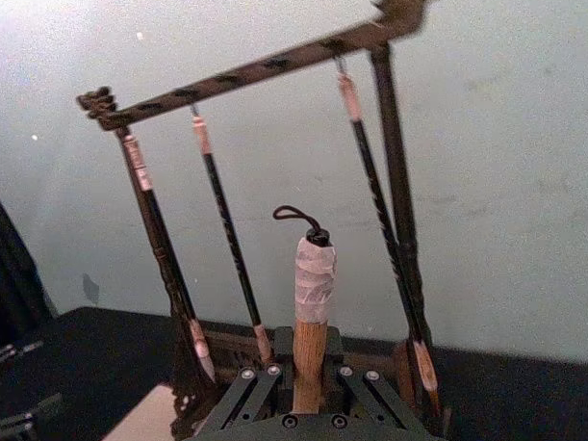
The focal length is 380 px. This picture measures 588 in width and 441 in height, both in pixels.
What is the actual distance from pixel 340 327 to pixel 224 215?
0.287m

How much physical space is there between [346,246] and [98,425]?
37.7cm

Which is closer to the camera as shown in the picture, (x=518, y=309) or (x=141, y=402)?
(x=518, y=309)

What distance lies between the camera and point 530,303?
15.08 inches

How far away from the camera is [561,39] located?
294 millimetres

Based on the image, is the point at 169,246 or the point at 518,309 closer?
the point at 169,246

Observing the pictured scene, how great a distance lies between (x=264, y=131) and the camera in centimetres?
45.6

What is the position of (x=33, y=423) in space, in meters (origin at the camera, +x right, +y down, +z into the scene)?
(-0.225, 0.175, 0.323)

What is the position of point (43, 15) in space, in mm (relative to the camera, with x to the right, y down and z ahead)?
(-377, -308, 558)

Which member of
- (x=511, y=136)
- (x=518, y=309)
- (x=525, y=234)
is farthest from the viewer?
(x=518, y=309)

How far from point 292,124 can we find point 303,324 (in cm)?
33.5

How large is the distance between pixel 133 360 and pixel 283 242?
1.013 ft

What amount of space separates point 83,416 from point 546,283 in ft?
1.857

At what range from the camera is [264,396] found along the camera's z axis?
0.119 metres

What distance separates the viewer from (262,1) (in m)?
0.397

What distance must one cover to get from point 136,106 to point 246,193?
0.702 feet

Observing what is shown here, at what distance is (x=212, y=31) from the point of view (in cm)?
43.8

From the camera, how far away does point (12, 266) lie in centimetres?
84.9

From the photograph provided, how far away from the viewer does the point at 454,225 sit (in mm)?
390

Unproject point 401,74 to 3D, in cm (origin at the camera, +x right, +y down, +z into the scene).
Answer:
(10.2, -13.8, 35.8)

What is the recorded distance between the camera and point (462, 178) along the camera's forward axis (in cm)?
36.9

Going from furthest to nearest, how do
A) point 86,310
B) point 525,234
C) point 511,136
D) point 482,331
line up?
point 86,310 > point 482,331 > point 525,234 > point 511,136
